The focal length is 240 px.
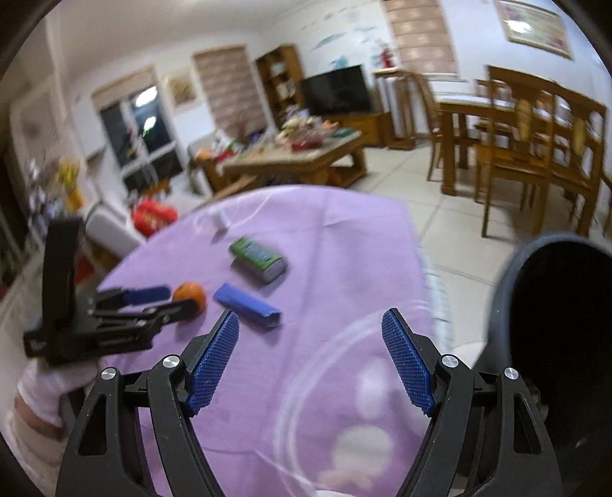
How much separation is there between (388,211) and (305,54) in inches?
172.54

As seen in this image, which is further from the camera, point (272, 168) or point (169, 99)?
point (169, 99)

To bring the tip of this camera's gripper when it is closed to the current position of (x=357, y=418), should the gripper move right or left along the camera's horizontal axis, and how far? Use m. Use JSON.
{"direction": "right", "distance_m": 0.027}

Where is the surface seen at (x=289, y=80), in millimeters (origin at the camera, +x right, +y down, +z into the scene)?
(-310, -3016, 3262)

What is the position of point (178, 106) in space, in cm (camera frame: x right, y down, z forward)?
(-200.0, -231.8, 273.0)

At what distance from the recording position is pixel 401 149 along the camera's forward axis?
107.84 inches

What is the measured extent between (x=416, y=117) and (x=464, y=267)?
105.10 inches

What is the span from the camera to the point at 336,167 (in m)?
2.250

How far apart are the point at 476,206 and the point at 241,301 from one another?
184.6 centimetres

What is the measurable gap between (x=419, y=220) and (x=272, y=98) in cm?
379.5

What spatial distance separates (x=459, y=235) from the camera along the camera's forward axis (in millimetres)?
1252

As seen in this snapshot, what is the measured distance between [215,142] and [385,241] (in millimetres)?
3788

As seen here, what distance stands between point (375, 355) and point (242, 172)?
241.6 centimetres

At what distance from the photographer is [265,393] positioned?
141mm

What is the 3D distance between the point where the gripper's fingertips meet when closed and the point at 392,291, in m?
0.079

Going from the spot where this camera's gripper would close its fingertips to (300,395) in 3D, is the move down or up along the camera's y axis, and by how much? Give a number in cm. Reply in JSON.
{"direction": "down", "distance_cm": 5.3}

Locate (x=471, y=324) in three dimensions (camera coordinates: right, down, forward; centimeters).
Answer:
(71.1, 29.9, 81.5)

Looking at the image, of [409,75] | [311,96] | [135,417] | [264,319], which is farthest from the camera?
[311,96]

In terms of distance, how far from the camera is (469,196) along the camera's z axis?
60.54 inches

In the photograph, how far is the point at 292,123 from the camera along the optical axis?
86.08 inches

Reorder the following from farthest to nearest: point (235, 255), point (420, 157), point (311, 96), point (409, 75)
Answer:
point (311, 96) > point (420, 157) > point (409, 75) > point (235, 255)

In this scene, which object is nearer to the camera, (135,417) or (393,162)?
(135,417)

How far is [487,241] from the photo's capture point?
1.141 metres

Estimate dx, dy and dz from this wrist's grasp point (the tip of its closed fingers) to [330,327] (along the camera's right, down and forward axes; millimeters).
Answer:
(16, 17, 41)

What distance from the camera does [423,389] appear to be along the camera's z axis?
0.065m

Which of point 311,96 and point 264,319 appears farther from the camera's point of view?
point 311,96

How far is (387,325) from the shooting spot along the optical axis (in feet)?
0.346
